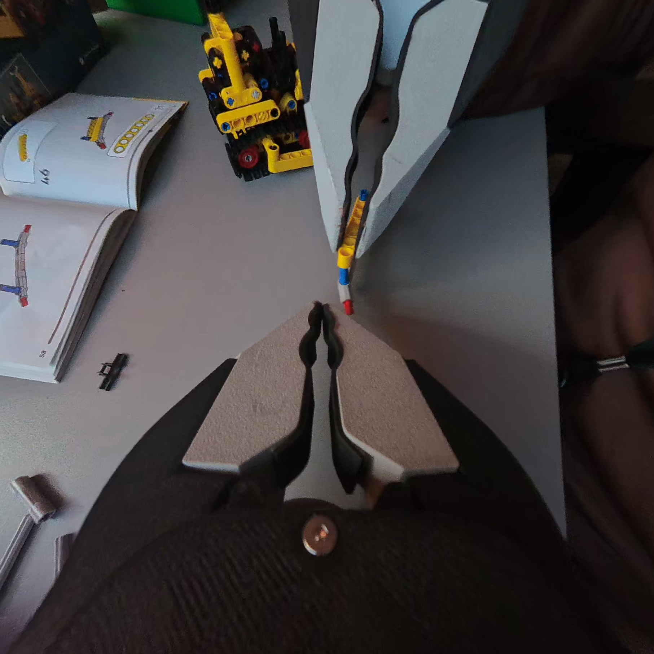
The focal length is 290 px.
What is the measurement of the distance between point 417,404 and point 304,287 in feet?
0.39

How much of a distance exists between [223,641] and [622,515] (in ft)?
0.81

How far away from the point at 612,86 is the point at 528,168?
8.75 inches

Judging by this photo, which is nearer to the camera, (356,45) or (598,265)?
(356,45)

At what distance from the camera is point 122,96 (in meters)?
0.25

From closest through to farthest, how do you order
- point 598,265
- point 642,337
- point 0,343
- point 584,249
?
point 0,343, point 642,337, point 598,265, point 584,249

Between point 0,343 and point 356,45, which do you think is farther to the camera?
point 0,343

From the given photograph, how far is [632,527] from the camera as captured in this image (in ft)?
0.56

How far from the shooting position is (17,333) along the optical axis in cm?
16.1

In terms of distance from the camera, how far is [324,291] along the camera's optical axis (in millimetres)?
180

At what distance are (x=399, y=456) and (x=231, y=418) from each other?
0.04 meters

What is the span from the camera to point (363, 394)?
0.270ft

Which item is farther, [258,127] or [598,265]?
[598,265]

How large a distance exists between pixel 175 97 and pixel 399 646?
34.7 cm

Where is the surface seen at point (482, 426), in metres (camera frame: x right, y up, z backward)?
(0.039, -0.025, -0.074)

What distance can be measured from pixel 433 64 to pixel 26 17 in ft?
0.97

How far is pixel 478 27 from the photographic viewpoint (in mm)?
113

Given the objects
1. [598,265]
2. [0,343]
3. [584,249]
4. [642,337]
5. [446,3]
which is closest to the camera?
[446,3]

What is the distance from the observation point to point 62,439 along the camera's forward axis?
0.15 metres

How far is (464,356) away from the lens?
16.4 cm

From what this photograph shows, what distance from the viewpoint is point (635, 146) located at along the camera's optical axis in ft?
0.94

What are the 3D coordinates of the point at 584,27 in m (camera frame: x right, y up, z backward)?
(0.170, 0.198, -0.199)

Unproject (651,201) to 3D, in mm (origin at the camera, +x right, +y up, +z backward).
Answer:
(222, 86, -204)
